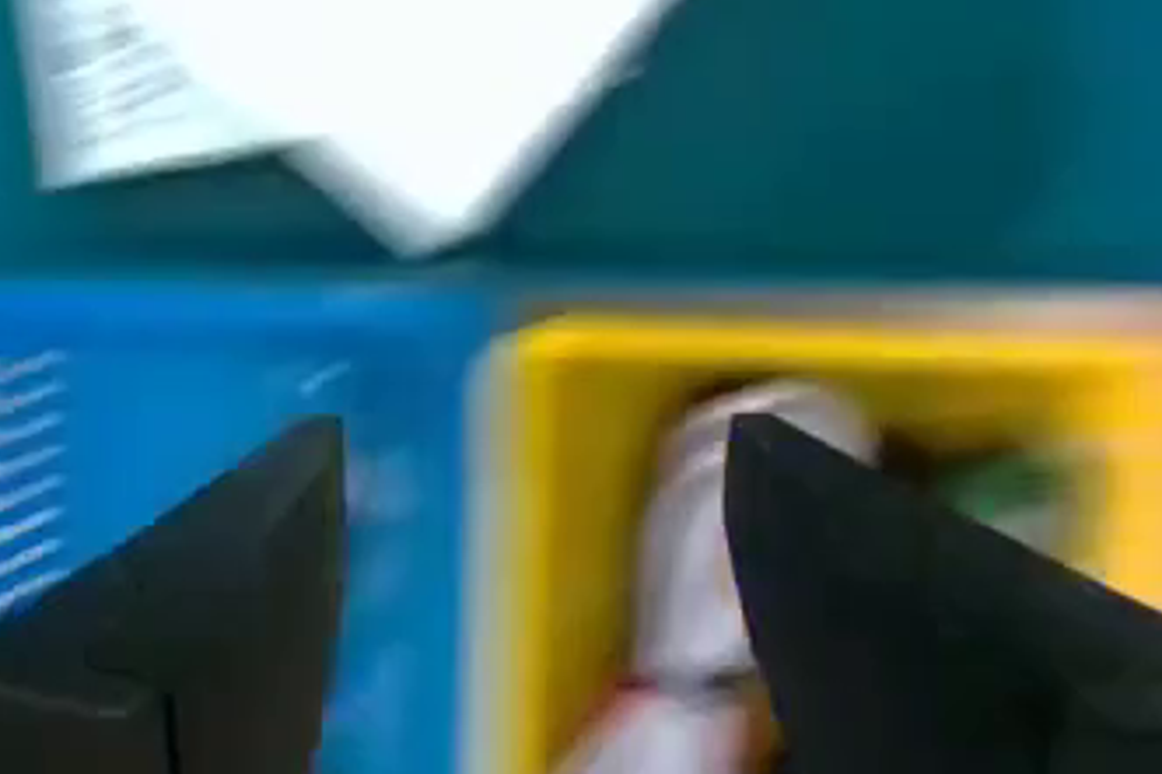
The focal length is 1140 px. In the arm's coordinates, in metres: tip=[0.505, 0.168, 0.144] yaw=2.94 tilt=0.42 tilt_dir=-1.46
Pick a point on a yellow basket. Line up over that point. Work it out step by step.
Yellow basket: at (610, 369)
Where the gripper would land: (572, 406)
Gap right in the picture ≈ 0.006 m
Gap up in the picture ≈ 0.006 m
Picture right, in the arm's axes = (cos(yaw), sin(yaw)) = (cos(2.94), sin(2.94)) = (-0.980, 0.200)
Picture up, in the arm's axes = (-sin(yaw), cos(yaw)) = (-0.200, -0.980)
Move = gap right · picture right + gap up · picture up = 0.006 · (-0.980, 0.200) + 0.006 · (-0.200, -0.980) = (-0.007, -0.005) m
Goal = tip + move = (0.505, 0.168) + (-0.007, -0.005) = (0.498, 0.163) m
Length of the move = √((-0.007)² + (-0.005)²) = 0.009 m
Lined up before moving (within 0.02 m)? 0.009 < 0.02, so yes
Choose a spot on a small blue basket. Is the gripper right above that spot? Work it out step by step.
Small blue basket: at (78, 394)
Where the gripper would land: (572, 406)
Gap right in the picture ≈ -0.112 m
Gap up in the picture ≈ -0.001 m
Picture right, in the arm's axes = (cos(yaw), sin(yaw)) = (cos(2.94), sin(2.94)) = (-0.980, 0.200)
Picture up, in the arm's axes = (-sin(yaw), cos(yaw)) = (-0.200, -0.980)
Move = gap right · picture right + gap up · picture up = -0.112 · (-0.980, 0.200) + (-0.001) · (-0.200, -0.980) = (0.110, -0.021) m
Goal = tip + move = (0.505, 0.168) + (0.110, -0.021) = (0.615, 0.147) m
Length of the move = √(0.110² + (-0.021)²) = 0.112 m
Lined up (within 0.02 m)? 0.112 ≥ 0.02, so no
